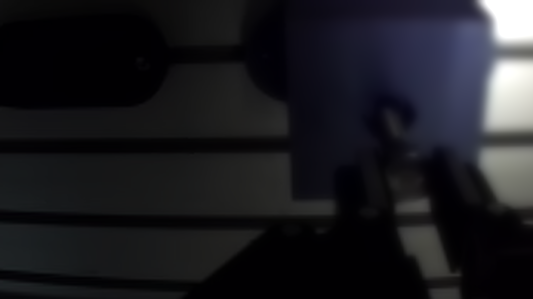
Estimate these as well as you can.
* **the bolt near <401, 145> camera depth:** 18.3 centimeters
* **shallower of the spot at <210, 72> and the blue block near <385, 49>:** The blue block near <385, 49>
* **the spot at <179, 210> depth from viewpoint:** 33.0 centimeters
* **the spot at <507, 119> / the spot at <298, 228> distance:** 19.7 centimeters
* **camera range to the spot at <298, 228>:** 13.2 centimeters
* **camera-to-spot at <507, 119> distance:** 28.7 centimeters
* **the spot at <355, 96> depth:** 21.3 centimeters
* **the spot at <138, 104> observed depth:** 28.6 centimeters
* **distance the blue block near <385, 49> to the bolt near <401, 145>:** 3.9 centimeters
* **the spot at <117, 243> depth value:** 34.7 centimeters
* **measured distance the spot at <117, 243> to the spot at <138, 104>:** 10.3 centimeters
